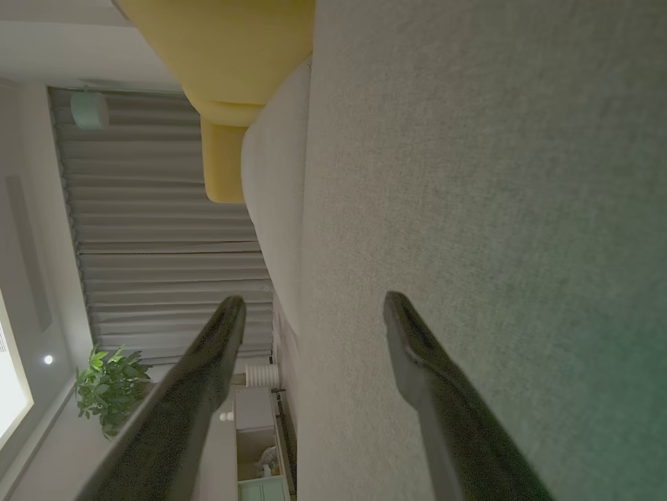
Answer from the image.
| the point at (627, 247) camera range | 0.1 metres |
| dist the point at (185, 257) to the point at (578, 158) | 4.0 metres |
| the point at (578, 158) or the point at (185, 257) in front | The point at (578, 158) |
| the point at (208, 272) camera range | 3.8 metres |
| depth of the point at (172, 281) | 3.8 metres |
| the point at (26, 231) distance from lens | 3.1 metres |
